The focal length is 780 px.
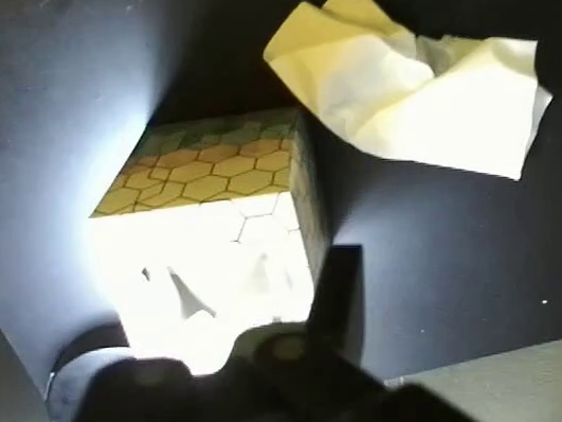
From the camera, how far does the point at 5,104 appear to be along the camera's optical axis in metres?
0.553

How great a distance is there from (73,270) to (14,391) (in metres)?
0.588

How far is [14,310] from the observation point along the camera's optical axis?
63.0 centimetres

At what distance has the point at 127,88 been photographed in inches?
21.21

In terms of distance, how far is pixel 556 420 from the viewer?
2.167 feet

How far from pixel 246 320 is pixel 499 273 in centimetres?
22.2

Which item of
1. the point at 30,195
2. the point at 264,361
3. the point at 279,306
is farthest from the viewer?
the point at 30,195

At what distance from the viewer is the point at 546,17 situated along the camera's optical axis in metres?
0.483

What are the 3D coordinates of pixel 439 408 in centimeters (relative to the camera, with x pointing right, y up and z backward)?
(1.9, -2.4, -9.3)

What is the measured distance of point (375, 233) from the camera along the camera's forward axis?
57.1 cm

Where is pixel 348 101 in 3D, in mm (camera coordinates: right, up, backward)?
(44, 70, -497)

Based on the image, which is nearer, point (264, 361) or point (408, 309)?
point (264, 361)

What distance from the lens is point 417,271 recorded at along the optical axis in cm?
58.2

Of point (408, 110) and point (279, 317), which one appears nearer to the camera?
point (279, 317)

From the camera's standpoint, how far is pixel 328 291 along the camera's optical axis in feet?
0.447

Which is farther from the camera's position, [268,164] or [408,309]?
[408,309]

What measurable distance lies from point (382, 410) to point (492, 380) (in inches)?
26.75

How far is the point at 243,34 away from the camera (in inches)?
20.17

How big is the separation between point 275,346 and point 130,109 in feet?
1.471

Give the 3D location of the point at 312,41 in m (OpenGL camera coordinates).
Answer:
(0.020, 0.104, -0.478)

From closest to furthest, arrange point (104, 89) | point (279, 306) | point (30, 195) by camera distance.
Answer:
point (279, 306) → point (104, 89) → point (30, 195)

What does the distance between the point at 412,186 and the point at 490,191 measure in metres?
0.057

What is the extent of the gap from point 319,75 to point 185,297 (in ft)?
0.509
